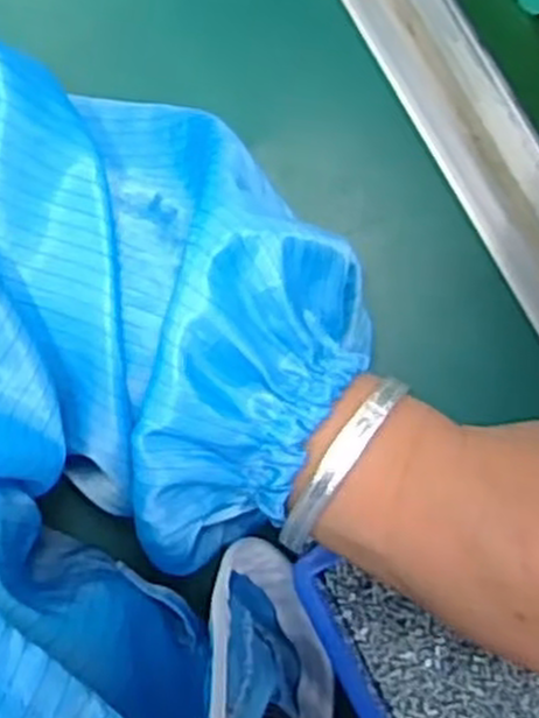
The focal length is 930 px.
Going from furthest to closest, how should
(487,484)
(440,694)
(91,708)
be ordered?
(440,694), (487,484), (91,708)

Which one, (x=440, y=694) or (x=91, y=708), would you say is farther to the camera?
(x=440, y=694)

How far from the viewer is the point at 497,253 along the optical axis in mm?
374

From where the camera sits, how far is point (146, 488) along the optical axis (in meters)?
0.272

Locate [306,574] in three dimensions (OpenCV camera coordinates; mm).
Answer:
(12, 73, 324)

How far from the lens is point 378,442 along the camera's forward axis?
280 mm

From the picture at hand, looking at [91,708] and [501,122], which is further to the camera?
[501,122]

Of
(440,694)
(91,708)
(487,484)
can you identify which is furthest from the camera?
(440,694)

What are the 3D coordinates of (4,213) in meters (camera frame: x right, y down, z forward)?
(-0.082, -0.045, 0.282)

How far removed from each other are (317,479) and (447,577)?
45 mm

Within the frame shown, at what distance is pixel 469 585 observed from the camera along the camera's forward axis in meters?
0.264

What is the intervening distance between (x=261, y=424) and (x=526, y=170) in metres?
0.178

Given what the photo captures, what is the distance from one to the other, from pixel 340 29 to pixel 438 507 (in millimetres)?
209

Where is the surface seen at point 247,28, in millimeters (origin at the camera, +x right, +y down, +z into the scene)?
(-9, -140, 385)

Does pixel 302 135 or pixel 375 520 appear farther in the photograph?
pixel 302 135

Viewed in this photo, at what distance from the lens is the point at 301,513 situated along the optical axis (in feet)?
0.921

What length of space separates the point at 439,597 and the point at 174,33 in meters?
0.256

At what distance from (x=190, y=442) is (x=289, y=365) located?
38mm

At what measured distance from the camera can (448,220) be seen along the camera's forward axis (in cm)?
37.5

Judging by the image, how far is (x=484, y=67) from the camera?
1.246 ft

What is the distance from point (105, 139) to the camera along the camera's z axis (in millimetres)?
355

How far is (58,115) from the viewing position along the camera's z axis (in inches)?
11.27

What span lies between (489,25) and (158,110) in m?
0.150
